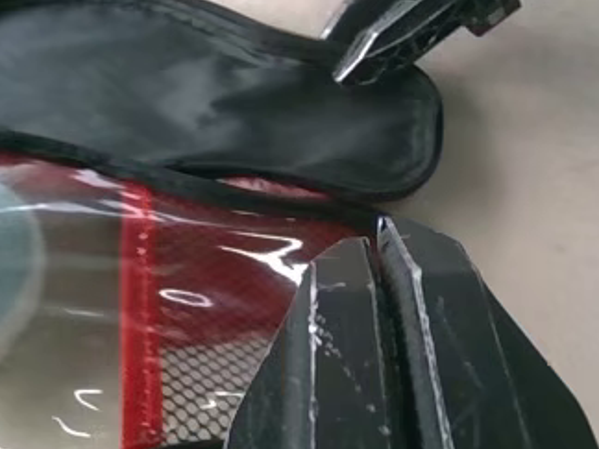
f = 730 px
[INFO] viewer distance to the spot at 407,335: 7.0 centimetres
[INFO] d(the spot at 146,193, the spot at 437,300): 21.9 centimetres
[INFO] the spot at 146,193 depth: 27.8 centimetres
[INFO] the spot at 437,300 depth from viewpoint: 7.2 centimetres
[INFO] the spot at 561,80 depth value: 35.8 centimetres
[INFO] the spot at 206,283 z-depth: 26.0 centimetres
